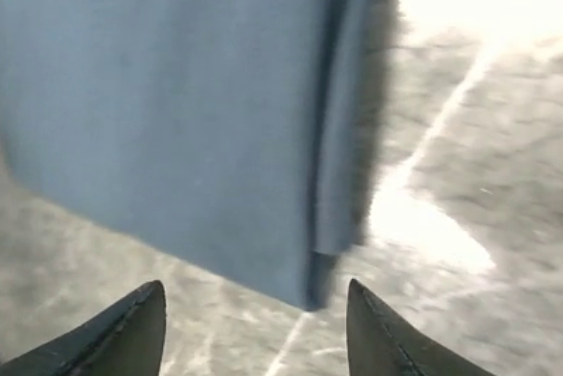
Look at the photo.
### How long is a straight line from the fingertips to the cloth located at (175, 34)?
My estimate: 137 millimetres.

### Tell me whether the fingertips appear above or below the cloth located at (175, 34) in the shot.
The fingertips appear below the cloth located at (175, 34) in the shot.

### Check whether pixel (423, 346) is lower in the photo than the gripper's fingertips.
Yes.

